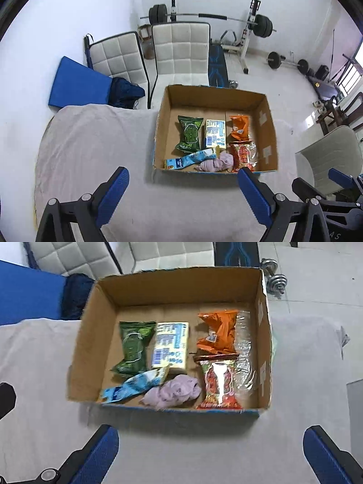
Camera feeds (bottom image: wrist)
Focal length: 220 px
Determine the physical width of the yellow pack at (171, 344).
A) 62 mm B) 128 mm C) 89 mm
A
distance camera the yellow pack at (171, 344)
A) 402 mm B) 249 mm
A
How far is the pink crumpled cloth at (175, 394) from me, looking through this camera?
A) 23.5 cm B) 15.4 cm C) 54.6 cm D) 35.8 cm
D
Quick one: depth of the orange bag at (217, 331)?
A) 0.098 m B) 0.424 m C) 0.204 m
B
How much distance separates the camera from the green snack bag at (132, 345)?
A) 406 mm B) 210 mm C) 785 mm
A
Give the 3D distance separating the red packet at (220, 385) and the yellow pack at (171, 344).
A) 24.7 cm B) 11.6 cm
B
